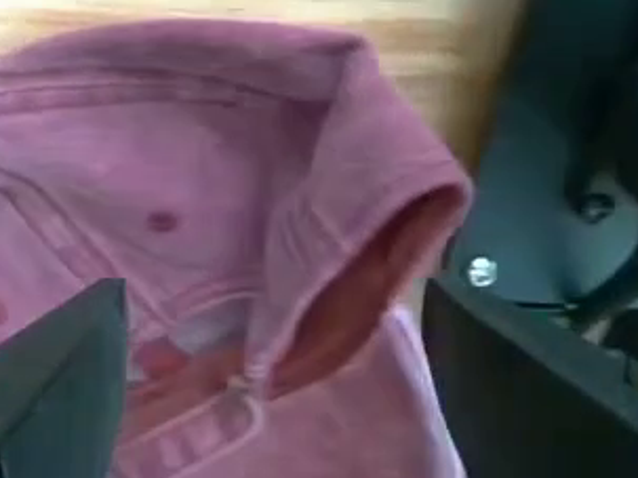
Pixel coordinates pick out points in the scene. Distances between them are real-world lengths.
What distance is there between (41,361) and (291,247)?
9.3 centimetres

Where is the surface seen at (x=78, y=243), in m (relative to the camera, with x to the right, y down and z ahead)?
(-0.068, 0.001, 0.186)

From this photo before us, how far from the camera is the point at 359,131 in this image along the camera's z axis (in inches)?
5.64

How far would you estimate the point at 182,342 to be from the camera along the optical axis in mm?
217

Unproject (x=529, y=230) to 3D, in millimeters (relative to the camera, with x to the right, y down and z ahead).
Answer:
(59, -3, 205)

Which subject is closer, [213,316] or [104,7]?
[104,7]

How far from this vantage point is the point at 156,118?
169 mm

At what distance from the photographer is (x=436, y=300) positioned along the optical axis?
0.347 ft

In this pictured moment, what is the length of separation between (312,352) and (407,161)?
73mm

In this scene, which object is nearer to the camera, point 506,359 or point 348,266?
point 506,359

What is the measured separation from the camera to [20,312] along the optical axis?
190mm

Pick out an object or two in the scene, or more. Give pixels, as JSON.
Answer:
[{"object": "crown", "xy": [348, 262]}]

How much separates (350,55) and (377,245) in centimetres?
4.3

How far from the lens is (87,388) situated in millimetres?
78

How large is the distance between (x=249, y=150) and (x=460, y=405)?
0.10 meters

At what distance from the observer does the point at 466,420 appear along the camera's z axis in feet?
0.32

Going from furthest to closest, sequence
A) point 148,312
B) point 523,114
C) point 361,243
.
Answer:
point 148,312 > point 523,114 > point 361,243

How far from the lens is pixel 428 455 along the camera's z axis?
198 mm
